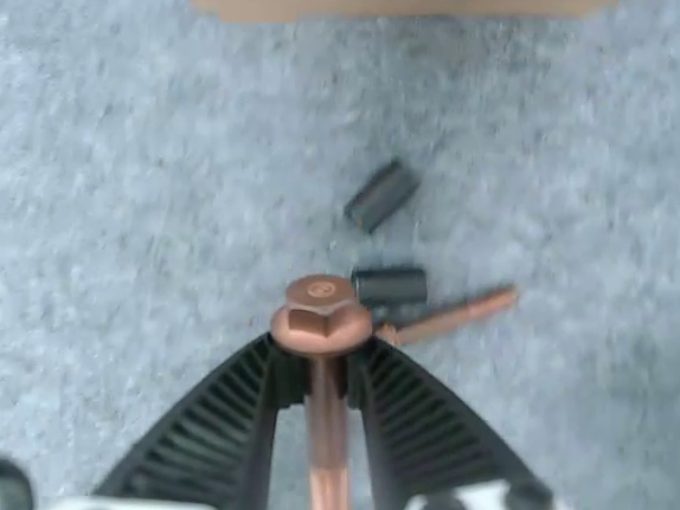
- From the camera, how far is the bolt at (325, 428), in mm?
- 117 millimetres
- From the camera, how far is the spot at pixel (278, 375), in mm?
- 110 millimetres
- From the camera, how far is the spot at pixel (391, 479), in mm?
- 81 millimetres
- From the camera, how far is the spot at pixel (101, 118), in mm?
- 237 millimetres
- From the camera, how far is the spot at pixel (223, 95), in mm?
- 243 millimetres
- From the camera, how far is the spot at pixel (643, 82), in mm?
- 267 millimetres
- Find out if the spot at pixel (88, 392) is farther than 600 millimetres from the camera
- nope
